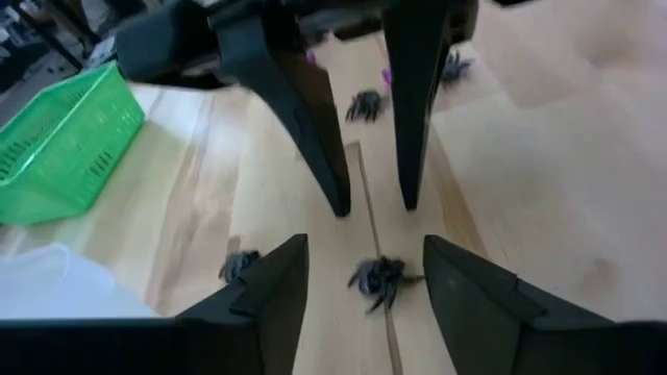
1. What horizontal direction, left or right, takes the tiny black plastic spider trinket at pixel (367, 100) to the green bin at pixel (66, 139) in this picture?
Left
2. Would the fingertips end up beyond the green bin at pixel (66, 139) if the gripper moved forward exactly 37 centimeters?
Yes
3. Would a 33 centimeters forward shift leave the gripper's fingertips beyond the tiny black plastic spider trinket at pixel (367, 100)?
Yes
